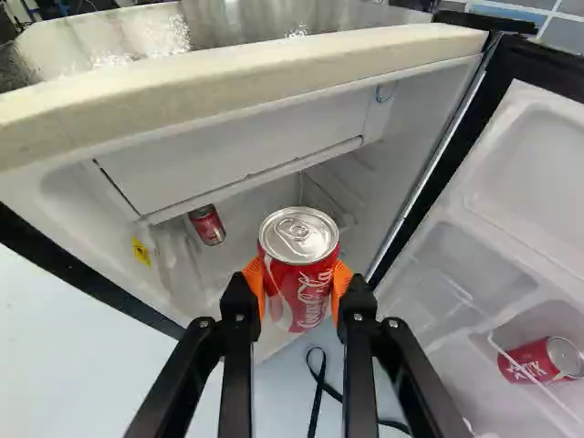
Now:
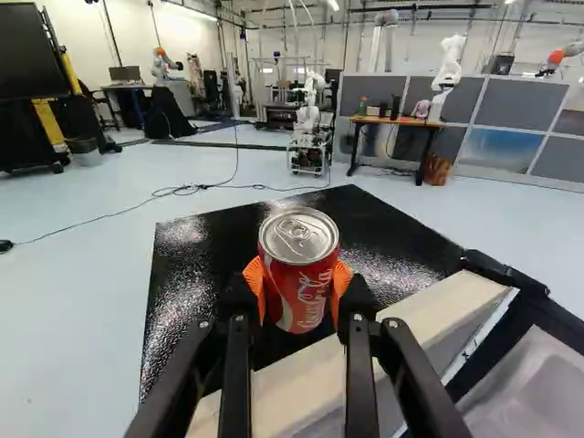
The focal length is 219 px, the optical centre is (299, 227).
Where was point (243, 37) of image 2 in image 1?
out of view
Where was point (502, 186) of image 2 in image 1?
hidden
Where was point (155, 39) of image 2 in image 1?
out of view
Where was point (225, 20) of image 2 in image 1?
out of view
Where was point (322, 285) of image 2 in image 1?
moved
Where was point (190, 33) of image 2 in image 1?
out of view
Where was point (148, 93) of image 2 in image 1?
out of view
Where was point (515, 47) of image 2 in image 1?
out of view
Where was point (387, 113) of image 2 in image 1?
out of view
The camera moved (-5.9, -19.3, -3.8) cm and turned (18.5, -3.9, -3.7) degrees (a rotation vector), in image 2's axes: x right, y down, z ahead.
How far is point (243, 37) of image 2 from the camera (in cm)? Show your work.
Same point in image 1: out of view, so can't triangulate
Depth: about 652.1 cm
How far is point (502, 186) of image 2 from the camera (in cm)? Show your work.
Same point in image 1: hidden, so can't triangulate
Depth: about 285.0 cm
